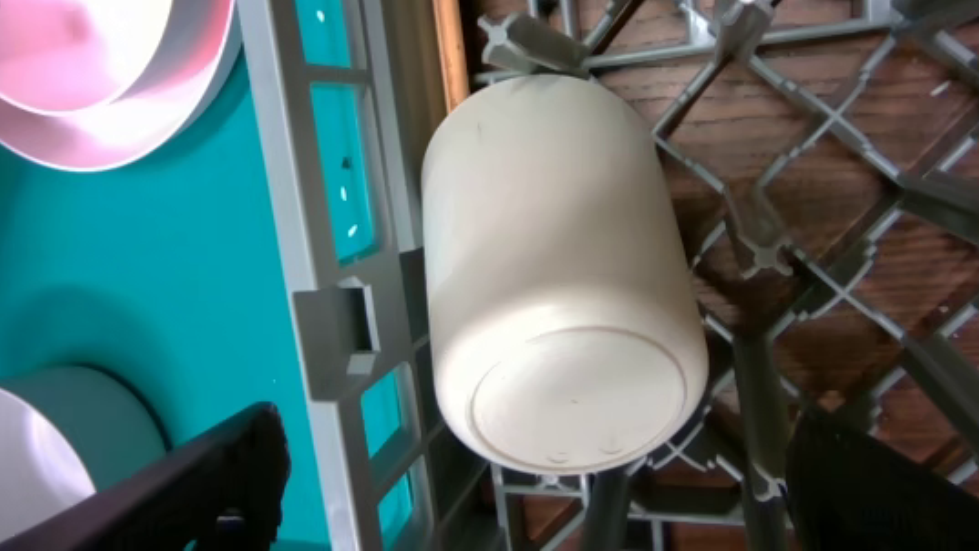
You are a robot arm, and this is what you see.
The TCP must translate sideways to align with the pink plate @ 92,139, by 200 mm left.
Moving straight along its axis, the tool tip reaches the level of the pink plate @ 92,139 after 181 mm.
